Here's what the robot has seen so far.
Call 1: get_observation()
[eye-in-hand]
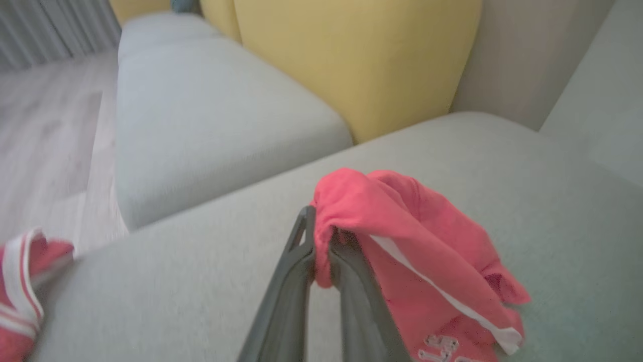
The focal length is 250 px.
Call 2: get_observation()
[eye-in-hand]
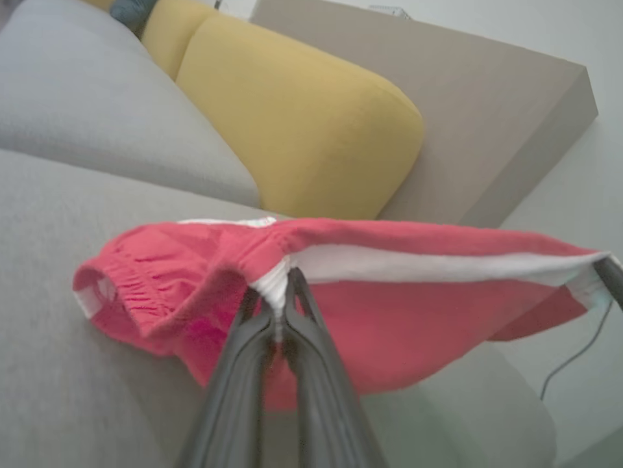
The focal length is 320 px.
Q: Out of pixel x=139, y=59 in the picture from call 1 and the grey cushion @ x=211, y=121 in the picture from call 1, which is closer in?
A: grey cushion @ x=211, y=121 in the picture from call 1
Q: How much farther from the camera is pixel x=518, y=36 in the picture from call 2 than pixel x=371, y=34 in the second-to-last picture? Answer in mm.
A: 477
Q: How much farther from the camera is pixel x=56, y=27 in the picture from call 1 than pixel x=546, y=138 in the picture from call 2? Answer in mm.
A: 1508
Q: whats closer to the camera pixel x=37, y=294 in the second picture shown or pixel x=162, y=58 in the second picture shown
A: pixel x=37, y=294 in the second picture shown
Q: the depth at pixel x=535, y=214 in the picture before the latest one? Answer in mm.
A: 349
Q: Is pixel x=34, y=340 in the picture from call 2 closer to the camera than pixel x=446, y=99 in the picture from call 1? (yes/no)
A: Yes
